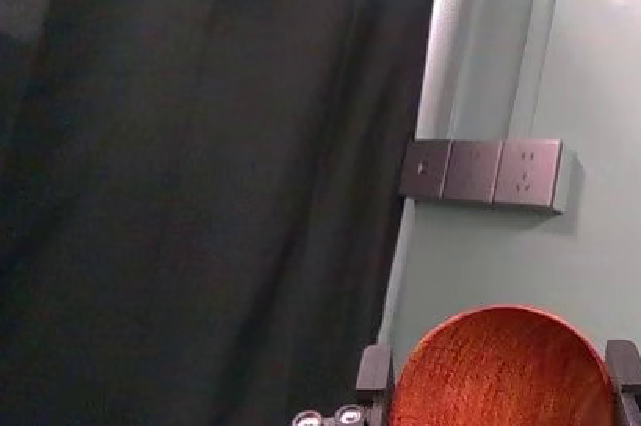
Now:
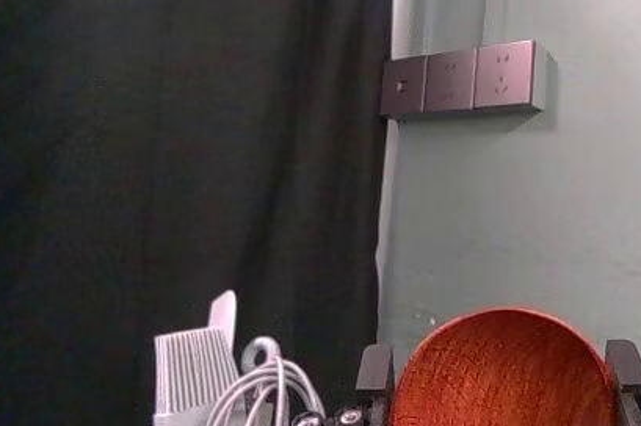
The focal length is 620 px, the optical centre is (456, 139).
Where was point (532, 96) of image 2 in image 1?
[553, 198]
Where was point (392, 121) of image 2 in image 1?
[410, 201]
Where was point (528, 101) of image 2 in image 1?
[549, 202]
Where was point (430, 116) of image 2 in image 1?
[447, 203]
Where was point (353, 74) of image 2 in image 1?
[375, 150]
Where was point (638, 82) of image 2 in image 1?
out of view
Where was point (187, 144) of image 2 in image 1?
[201, 211]
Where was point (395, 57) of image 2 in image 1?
[420, 137]
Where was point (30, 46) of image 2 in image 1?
[60, 103]
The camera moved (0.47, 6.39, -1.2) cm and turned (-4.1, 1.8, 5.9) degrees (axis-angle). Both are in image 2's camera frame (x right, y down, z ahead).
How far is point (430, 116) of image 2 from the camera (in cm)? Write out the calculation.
Match in image 1: (447, 203)
Lens distortion: small
Corrected for the turn = (447, 203) rotated by (4.1, -1.8, -5.9) degrees = (432, 160)
Parallax in y = 160 - 116 = 44 px
Pixels from centre = 160 - 139 = 21 px
Depth = (focal length * move down - pixels from centre * move ahead) / parallax = (620 * 6.39 - 21 * (-1.2)) / 44 = (3961.8 - (-25.2)) / 44 = 3987 / 44 = 90.6 cm
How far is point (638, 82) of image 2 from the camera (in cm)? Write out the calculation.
Match in image 1: out of view, so can't triangulate
Depth ≈ 74.5 cm
